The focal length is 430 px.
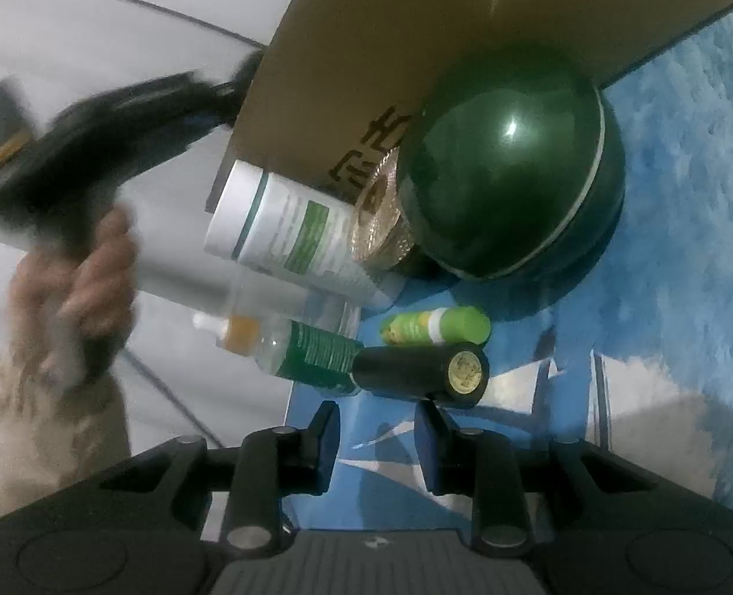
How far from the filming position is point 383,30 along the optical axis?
5.05 inches

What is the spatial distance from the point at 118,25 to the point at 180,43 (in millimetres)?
238

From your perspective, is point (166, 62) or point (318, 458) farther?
point (166, 62)

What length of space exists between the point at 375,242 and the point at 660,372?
11.5 cm

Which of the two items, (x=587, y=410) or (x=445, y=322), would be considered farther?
(x=445, y=322)

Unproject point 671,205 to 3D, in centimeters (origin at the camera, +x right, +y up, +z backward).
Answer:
(8.4, 2.6, -9.7)

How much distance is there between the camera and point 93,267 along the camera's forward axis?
0.656ft

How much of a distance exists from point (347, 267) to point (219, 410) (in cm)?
92.5

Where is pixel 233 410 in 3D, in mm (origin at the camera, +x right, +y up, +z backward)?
(-333, -279, -1025)

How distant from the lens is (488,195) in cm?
10.5

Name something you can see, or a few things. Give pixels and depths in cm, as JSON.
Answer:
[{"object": "green tube", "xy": [437, 325], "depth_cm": 16.0}, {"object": "green dropper bottle", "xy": [305, 353], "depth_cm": 21.8}, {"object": "white bottle", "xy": [288, 230], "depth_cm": 19.8}, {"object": "dark green round case", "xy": [504, 166], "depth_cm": 9.9}, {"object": "blue mat", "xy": [732, 260], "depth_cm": 7.6}, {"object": "gold-lidded jar", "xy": [381, 219], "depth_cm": 17.1}]

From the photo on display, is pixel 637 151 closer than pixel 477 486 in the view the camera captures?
No

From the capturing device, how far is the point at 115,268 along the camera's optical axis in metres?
0.211

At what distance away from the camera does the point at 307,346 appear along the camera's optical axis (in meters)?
0.219

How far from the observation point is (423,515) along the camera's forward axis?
150 mm

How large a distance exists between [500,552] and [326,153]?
18.5 centimetres

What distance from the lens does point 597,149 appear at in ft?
0.301

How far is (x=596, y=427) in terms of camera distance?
100mm
